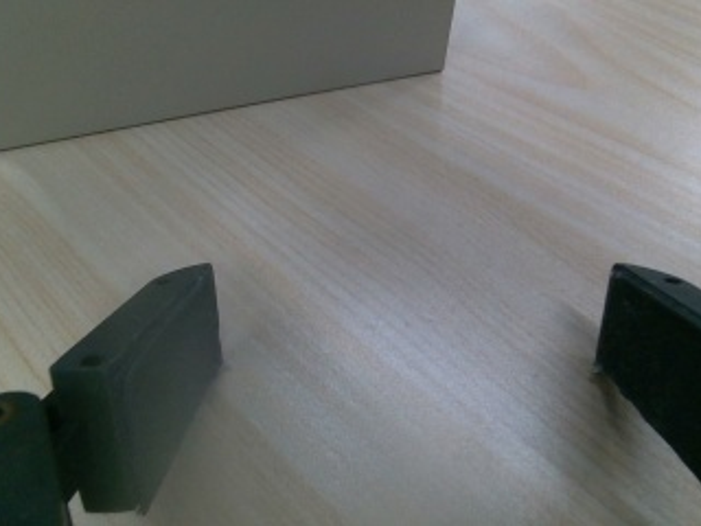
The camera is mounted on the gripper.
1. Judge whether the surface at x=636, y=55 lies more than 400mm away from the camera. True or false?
false
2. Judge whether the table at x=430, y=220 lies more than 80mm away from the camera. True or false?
true
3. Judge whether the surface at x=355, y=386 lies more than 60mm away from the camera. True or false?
true
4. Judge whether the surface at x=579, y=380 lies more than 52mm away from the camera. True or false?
true
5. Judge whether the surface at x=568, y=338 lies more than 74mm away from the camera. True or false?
true
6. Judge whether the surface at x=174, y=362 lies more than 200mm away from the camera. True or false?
false
